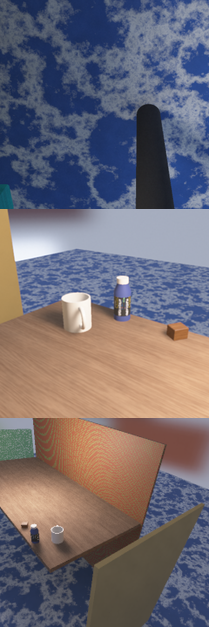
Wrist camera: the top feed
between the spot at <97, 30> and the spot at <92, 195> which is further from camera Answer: the spot at <92, 195>
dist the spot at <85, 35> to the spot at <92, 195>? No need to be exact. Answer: 69 cm
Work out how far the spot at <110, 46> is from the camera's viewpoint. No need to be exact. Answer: 105 cm
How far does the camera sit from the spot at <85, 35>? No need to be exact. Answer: 104 cm
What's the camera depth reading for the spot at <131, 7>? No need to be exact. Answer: 99 cm
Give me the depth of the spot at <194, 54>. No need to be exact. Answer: 103 cm
